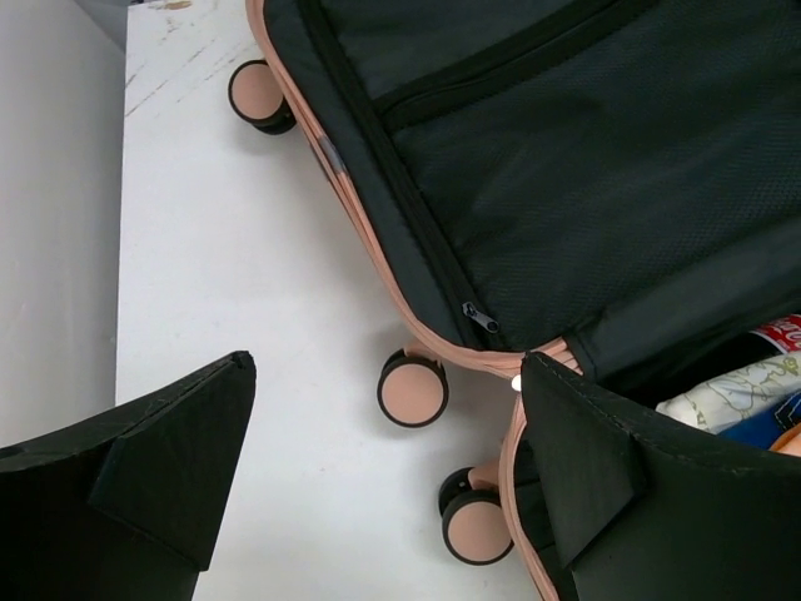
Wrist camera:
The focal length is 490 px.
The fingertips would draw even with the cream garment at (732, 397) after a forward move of 2.7 in.
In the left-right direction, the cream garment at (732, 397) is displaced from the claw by 8.6 in to the right.
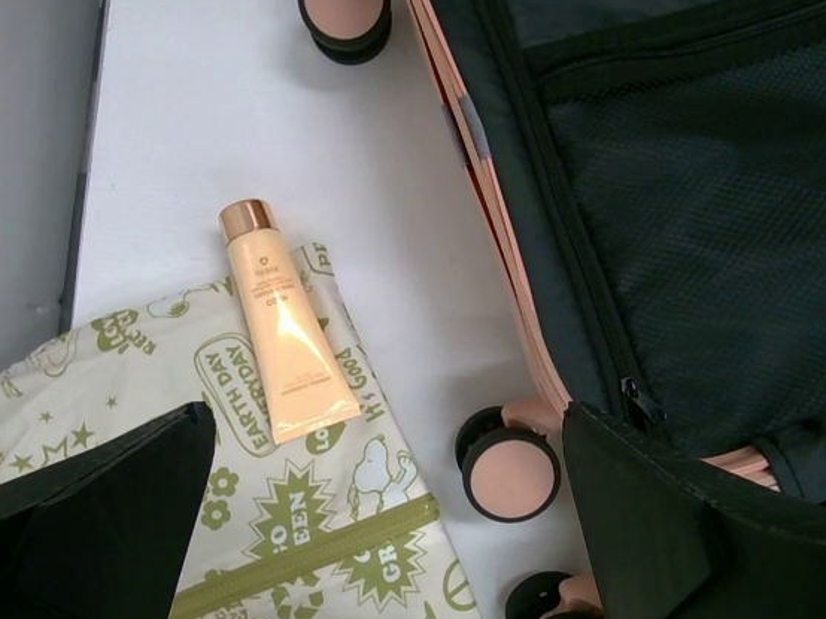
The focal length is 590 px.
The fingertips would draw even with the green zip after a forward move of 1.6 in.
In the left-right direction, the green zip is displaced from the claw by 1.5 in to the left.
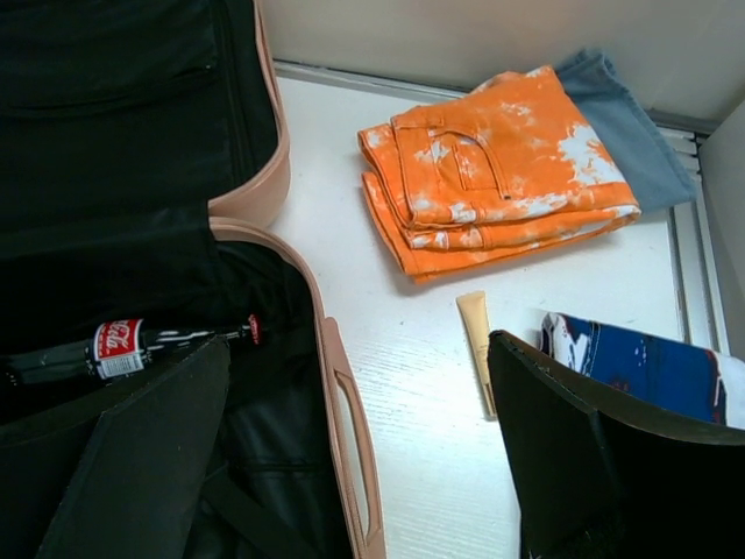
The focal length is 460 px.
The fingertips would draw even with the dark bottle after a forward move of 4.9 in.
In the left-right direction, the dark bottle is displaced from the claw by 8.2 in to the left.
